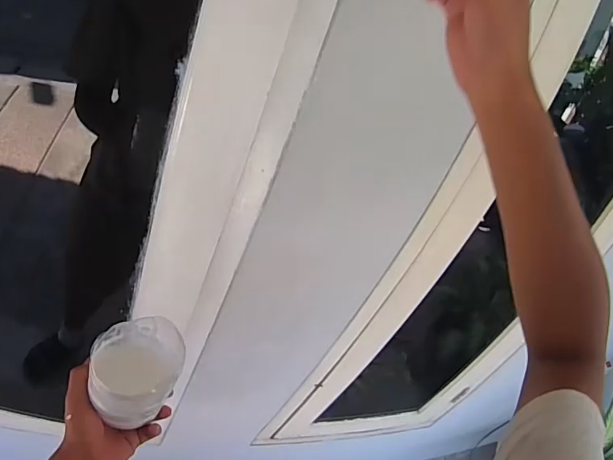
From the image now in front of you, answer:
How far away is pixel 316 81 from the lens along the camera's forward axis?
0.512 meters

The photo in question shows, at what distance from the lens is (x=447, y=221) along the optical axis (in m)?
0.746

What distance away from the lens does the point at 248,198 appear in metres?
0.616

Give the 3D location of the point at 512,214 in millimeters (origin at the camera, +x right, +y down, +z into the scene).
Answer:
(167, -6, 375)

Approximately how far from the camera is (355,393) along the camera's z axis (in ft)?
6.823

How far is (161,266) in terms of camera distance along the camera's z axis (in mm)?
628

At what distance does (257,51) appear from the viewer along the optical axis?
17.71 inches

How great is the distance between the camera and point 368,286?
80.6 centimetres

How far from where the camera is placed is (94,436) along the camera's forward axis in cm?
44.0

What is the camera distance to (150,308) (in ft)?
2.236
